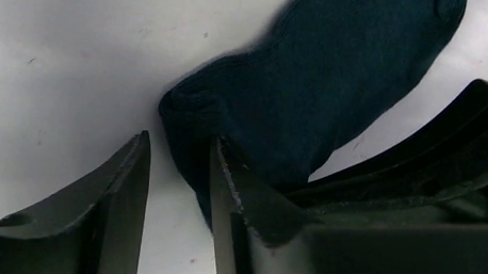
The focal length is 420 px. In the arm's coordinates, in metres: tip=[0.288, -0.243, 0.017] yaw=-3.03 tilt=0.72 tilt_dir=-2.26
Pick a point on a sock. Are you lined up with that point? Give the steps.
Sock: at (353, 43)
Where the gripper would land if lowered straight down: (171, 138)
Offset right in the image ≈ 0.087 m
Offset up in the image ≈ 0.024 m
Image right, in the arm's axes = (cos(yaw), sin(yaw)) = (cos(-3.03), sin(-3.03)) = (-0.994, -0.111)
Image up, in the arm's axes = (-sin(yaw), cos(yaw)) = (0.111, -0.994)
Move = offset right × image right + offset up × image up = 0.087 × (-0.994, -0.111) + 0.024 × (0.111, -0.994) = (-0.084, -0.034) m
Target = tip + move = (0.288, -0.243) + (-0.084, -0.034) = (0.204, -0.277) m
Distance to move = √((-0.084)² + (-0.034)²) = 0.091 m
Lined up (within 0.02 m)? 0.091 ≥ 0.02, so no
